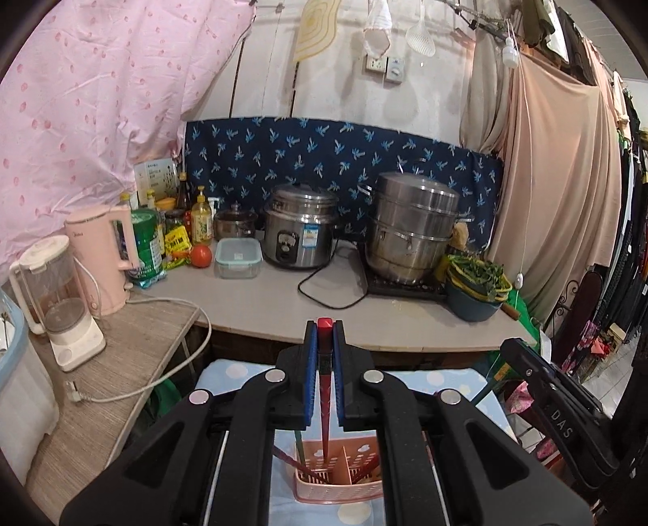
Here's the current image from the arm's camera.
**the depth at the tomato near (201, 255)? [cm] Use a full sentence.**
In this image, the depth of the tomato near (201, 255) is roughly 74.1 centimetres.

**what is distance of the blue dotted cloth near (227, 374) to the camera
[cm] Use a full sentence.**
The z-distance from the camera to the blue dotted cloth near (227, 374) is 46.5 centimetres.

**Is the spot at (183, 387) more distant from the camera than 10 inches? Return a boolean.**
True

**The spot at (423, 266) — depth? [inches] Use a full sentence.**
The spot at (423, 266) is at a depth of 28.3 inches.

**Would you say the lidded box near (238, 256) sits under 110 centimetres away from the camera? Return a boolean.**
True

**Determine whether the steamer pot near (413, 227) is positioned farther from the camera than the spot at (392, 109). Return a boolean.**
False

